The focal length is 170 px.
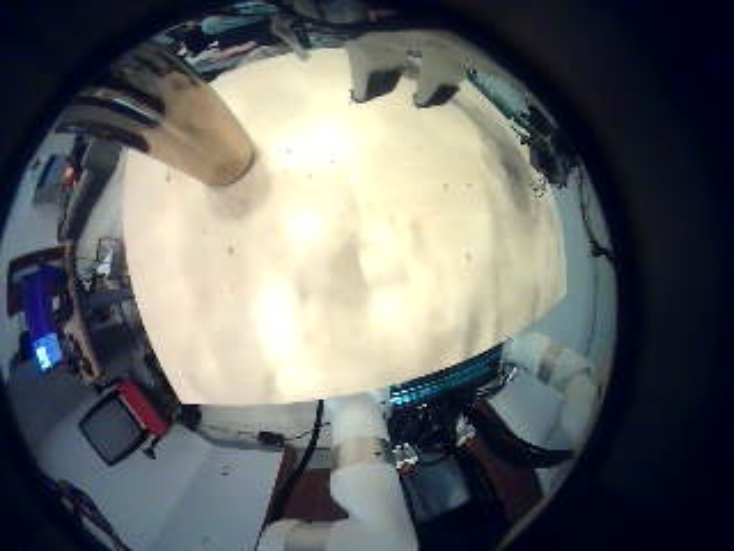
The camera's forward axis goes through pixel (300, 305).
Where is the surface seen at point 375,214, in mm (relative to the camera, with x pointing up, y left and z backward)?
(125, -99, -208)

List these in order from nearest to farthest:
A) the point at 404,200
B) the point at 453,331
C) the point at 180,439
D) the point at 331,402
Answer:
the point at 404,200
the point at 453,331
the point at 331,402
the point at 180,439

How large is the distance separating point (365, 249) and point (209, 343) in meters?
0.304

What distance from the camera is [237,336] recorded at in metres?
0.277

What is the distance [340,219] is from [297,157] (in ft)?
0.384

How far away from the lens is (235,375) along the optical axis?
11.72 inches

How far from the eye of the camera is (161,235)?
254 mm

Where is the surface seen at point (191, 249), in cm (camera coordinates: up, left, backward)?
(9.7, 19.0, -25.3)

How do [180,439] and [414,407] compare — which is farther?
[180,439]

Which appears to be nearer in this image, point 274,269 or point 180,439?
point 274,269

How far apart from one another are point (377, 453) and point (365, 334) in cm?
17.4

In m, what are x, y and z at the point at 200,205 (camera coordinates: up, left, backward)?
(0.168, 0.170, -0.234)

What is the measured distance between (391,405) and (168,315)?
502mm

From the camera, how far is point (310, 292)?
0.244 m

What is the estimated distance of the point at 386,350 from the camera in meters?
0.248

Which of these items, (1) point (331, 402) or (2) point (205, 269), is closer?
(2) point (205, 269)

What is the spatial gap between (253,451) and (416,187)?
2.025m

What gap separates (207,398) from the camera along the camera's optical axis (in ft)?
1.071

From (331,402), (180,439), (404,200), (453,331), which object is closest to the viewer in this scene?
(404,200)

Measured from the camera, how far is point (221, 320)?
0.274 meters

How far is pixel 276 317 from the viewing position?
0.852 feet

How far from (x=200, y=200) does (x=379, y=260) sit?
11.78 inches

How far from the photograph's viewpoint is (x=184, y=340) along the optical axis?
0.298 m
